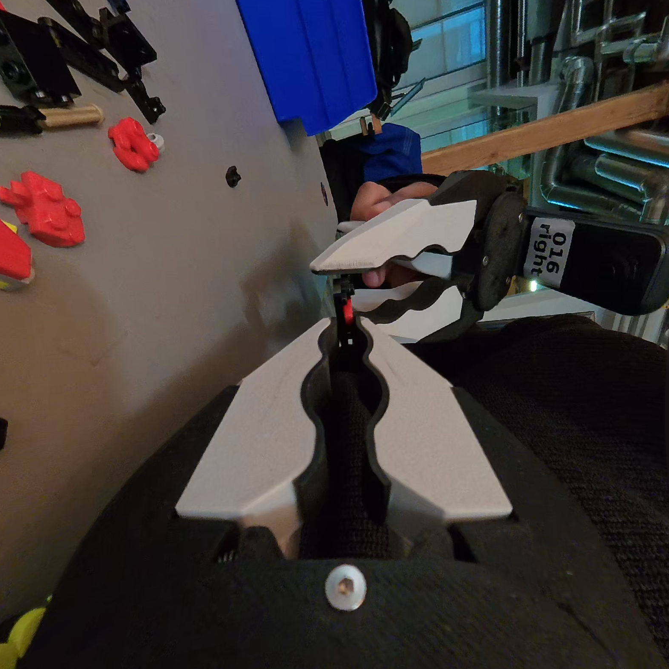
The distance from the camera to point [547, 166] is 344.9 cm.
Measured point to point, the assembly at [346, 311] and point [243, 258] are 11.1 cm apart.
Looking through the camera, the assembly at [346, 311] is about 13.6 cm away.
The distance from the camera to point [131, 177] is 14.1 cm.
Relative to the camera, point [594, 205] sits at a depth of 299.6 cm.
